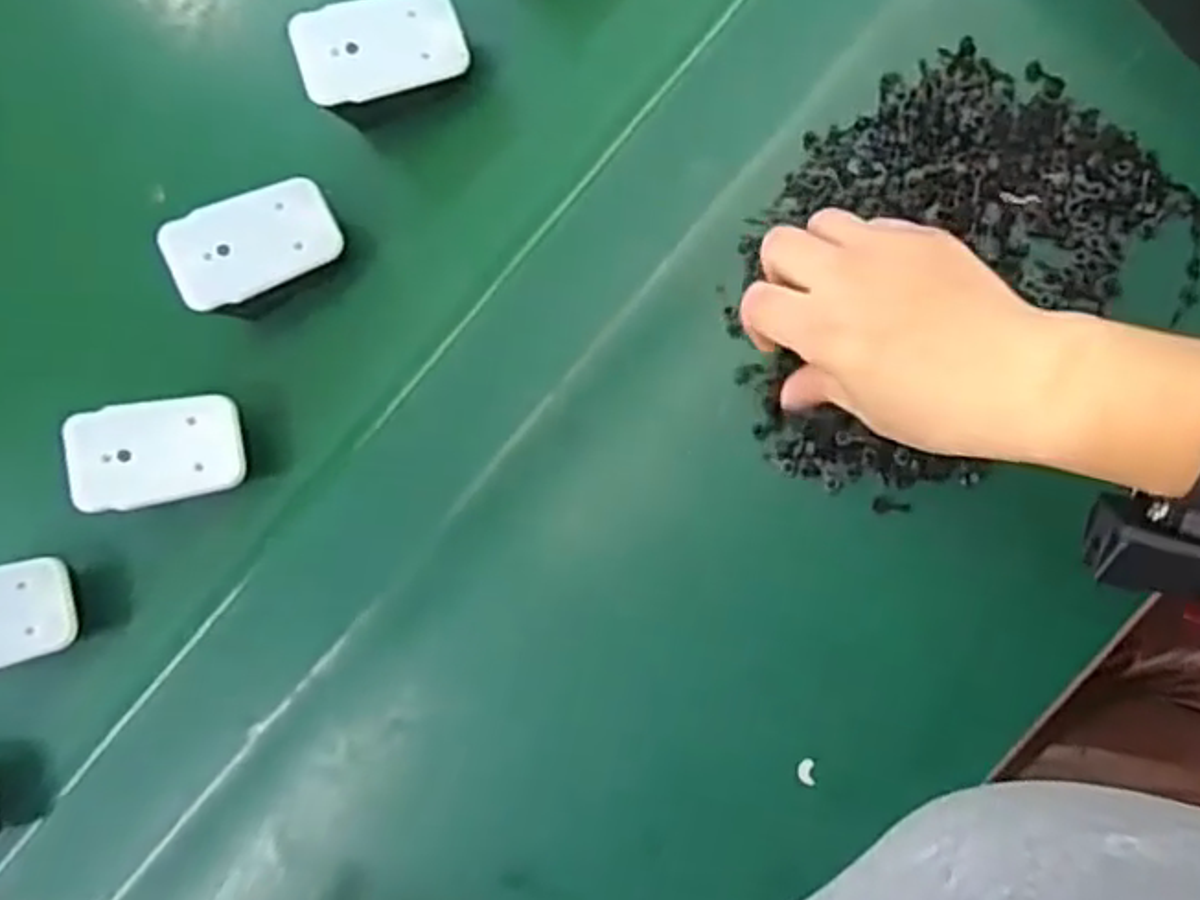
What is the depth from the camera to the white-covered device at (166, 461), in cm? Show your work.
Opposite edges: (65, 467), (245, 442)
Actual span across the view ≈ 7.9 cm
Span in the image = √((245 − 65)² + (467 − 442)²) = 182 px
Focal length ≈ 1040 px
Depth = focal length × actual span ÷ span in the image = 1040 × 7.9 ÷ 182 = 45.1 cm
